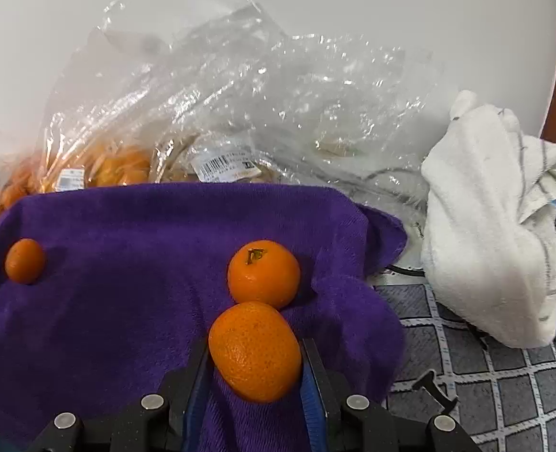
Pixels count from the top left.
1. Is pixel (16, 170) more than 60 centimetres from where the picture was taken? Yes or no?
No
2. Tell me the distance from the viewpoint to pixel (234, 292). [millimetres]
Roughly 165 millimetres from the viewpoint.
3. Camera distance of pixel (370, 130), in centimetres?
27.1 centimetres.
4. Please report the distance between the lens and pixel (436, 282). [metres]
About 0.169 metres.
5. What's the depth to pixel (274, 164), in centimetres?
23.7 centimetres.
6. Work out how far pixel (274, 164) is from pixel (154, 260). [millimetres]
roughly 121 millimetres
